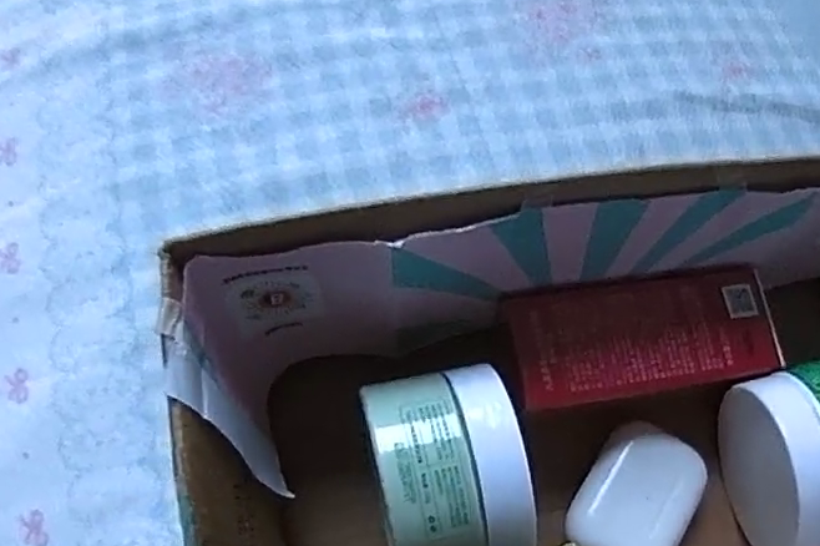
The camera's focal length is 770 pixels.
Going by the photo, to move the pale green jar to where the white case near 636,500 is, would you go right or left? Right
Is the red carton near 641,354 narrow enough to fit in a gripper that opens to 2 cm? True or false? False
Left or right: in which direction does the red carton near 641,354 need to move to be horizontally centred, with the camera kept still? Left
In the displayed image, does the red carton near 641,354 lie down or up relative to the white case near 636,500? Up
